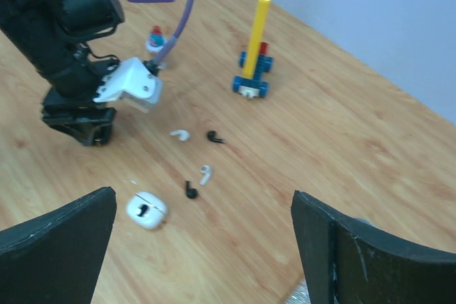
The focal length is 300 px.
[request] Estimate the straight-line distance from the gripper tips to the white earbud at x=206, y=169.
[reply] 0.317 m.
